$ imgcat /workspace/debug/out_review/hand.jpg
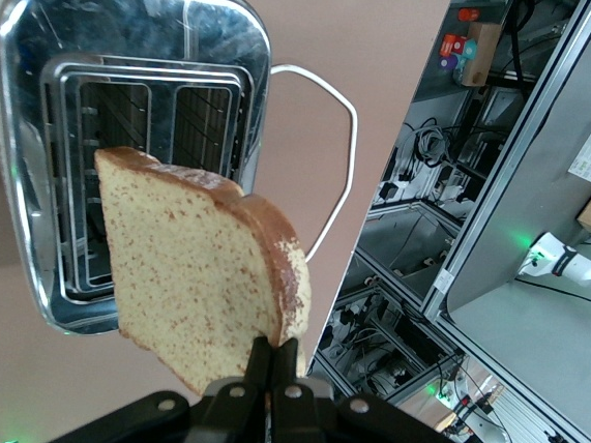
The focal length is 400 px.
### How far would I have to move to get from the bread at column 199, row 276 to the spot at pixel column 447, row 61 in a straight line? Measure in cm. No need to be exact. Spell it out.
One hundred eighty-four centimetres.

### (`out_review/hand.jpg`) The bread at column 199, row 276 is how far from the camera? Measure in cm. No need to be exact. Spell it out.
Seventeen centimetres.

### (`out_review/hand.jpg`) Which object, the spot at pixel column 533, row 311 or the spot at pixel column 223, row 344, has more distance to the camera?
The spot at pixel column 533, row 311.

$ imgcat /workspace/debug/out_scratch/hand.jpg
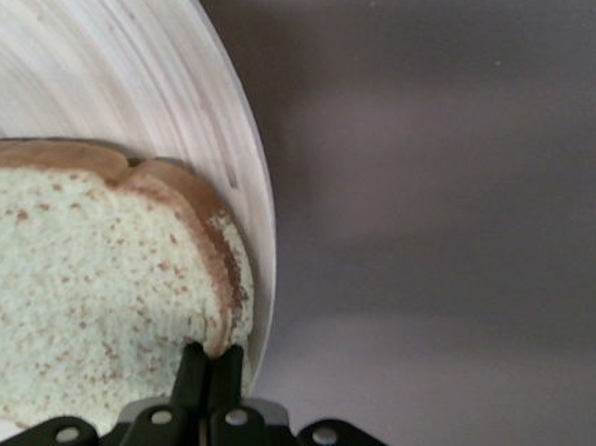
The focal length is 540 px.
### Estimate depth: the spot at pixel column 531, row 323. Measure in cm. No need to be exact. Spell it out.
Twenty-three centimetres.

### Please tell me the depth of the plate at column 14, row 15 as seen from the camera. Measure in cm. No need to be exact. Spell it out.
Fifteen centimetres.

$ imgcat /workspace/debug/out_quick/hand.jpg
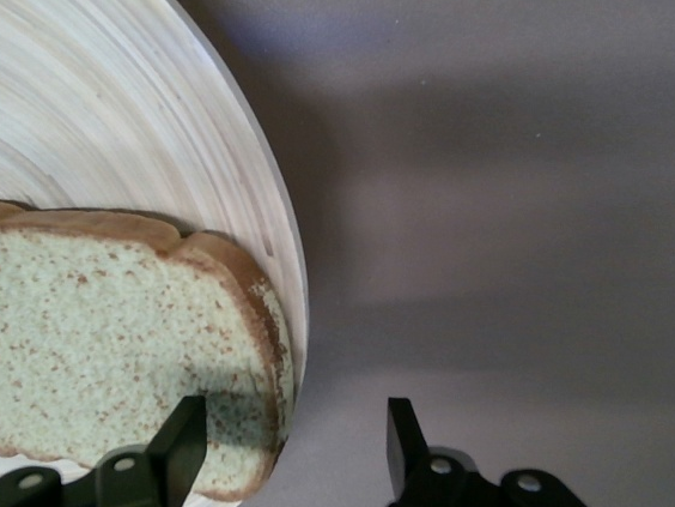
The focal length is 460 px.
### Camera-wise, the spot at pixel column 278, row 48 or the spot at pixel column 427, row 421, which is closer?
The spot at pixel column 278, row 48.

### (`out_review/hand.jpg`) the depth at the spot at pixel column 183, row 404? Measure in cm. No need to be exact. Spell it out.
Eleven centimetres.

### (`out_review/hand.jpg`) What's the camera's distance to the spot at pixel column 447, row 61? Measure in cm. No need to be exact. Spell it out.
One hundred seventy-one centimetres.

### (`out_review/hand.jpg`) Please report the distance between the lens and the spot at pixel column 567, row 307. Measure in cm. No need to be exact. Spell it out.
One hundred sixty-four centimetres.

